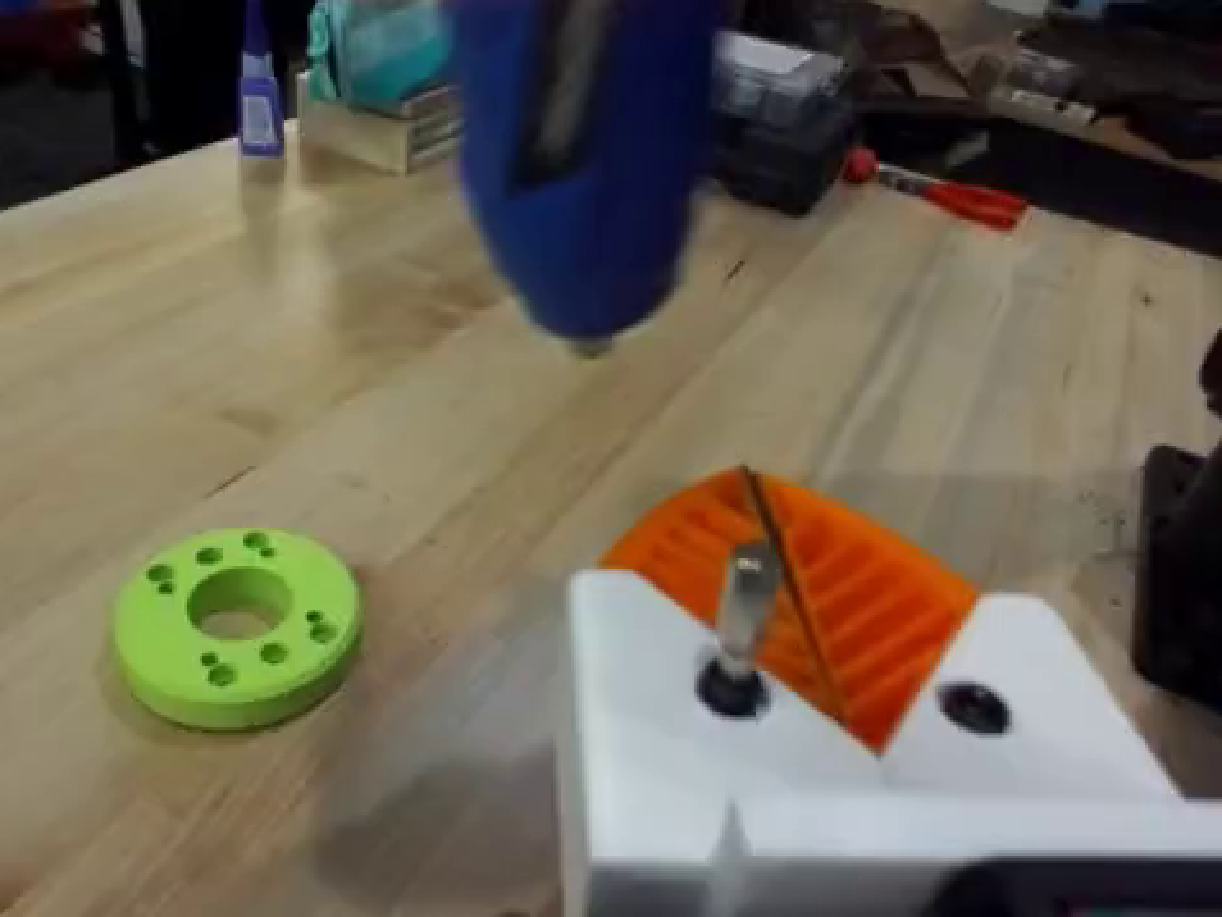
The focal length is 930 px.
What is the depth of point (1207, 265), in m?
0.813
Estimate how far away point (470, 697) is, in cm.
35.5
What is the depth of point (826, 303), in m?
0.663
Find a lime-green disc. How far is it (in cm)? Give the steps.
Position in the image: (226, 685)
Edge pixels: (114, 630), (359, 630)
Apparent size = 359 - 114 = 245 px
True size: about 8.7 cm
Depth = focal length * true size / apparent size = 930 * 8.7 / 245 = 33.0 cm
